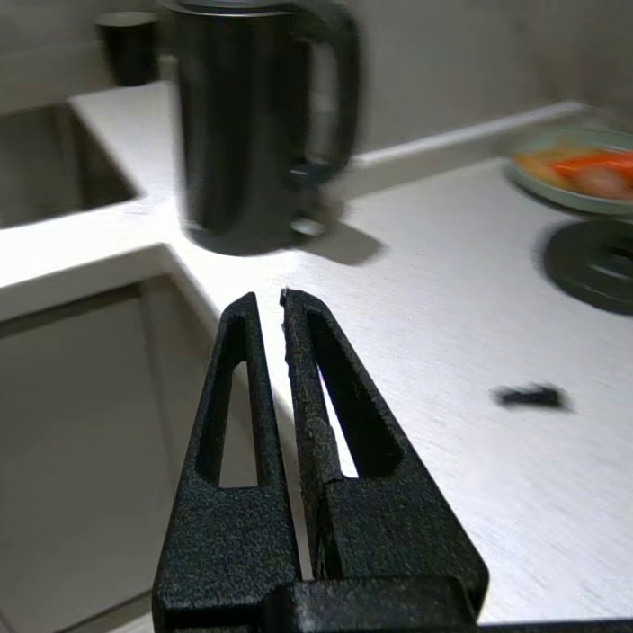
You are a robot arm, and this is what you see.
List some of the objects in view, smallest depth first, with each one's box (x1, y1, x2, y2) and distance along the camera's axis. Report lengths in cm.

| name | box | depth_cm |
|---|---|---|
| small black object | [495, 386, 565, 409] | 43.1 |
| black electric kettle | [161, 0, 361, 254] | 47.1 |
| black cup | [95, 12, 159, 86] | 90.6 |

